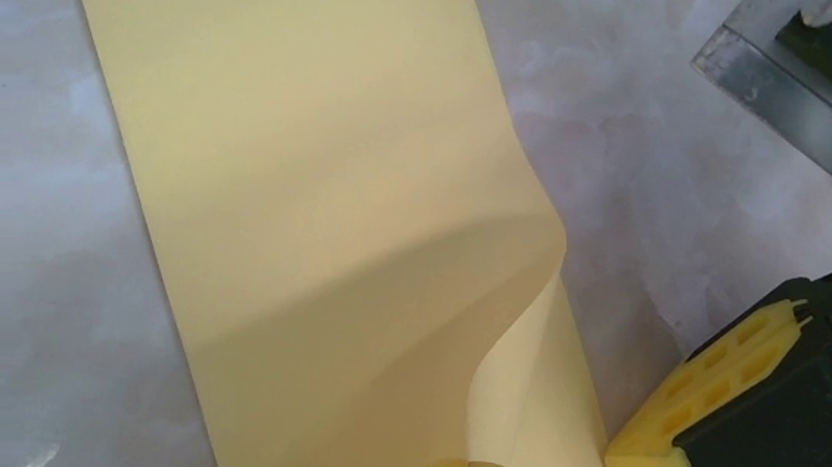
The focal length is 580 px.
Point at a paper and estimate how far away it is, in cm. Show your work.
Pixel: (356, 230)
Edge pixels: (159, 267), (525, 161)
Apparent size = sqrt((525 - 159)^2 + (267 - 161)^2) = 381 px
True size: about 9.5 cm
Distance from the camera = focal length * true size / apparent size = 580 * 9.5 / 381 = 14.5 cm
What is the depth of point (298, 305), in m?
0.127
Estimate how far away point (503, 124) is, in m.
0.161
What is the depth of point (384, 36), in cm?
14.7
